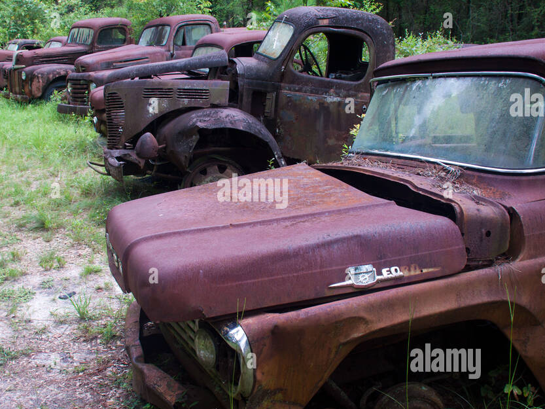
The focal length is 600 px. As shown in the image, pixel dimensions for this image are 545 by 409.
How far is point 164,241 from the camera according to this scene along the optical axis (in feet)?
8.61

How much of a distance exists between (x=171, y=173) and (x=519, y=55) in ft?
15.8

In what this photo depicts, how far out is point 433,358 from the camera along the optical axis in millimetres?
2913

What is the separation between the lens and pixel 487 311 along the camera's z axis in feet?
8.56

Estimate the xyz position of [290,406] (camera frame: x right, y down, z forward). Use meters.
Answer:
(0.07, 0.78, 2.31)

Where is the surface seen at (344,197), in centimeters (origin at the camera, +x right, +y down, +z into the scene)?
(36, -3, 302)

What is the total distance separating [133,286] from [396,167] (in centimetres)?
160

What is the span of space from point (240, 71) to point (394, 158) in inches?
154

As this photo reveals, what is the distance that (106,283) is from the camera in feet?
16.7

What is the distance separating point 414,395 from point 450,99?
1.55m

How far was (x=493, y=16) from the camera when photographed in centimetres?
3448

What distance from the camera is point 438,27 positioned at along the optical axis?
111 ft

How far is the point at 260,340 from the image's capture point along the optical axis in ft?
7.28

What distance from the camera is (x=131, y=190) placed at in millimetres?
7869

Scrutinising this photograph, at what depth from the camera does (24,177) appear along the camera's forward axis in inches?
337

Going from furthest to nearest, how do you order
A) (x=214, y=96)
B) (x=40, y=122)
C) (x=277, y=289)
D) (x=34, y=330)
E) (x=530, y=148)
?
(x=40, y=122)
(x=214, y=96)
(x=34, y=330)
(x=530, y=148)
(x=277, y=289)

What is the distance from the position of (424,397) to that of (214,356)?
1.03 metres

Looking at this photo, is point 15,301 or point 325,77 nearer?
point 15,301

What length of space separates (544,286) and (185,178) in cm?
454

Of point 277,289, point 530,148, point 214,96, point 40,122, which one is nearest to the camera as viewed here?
point 277,289

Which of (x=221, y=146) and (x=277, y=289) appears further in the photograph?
(x=221, y=146)

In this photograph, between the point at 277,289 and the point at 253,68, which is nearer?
the point at 277,289

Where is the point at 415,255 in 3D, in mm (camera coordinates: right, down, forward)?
(601, 216, 2548)
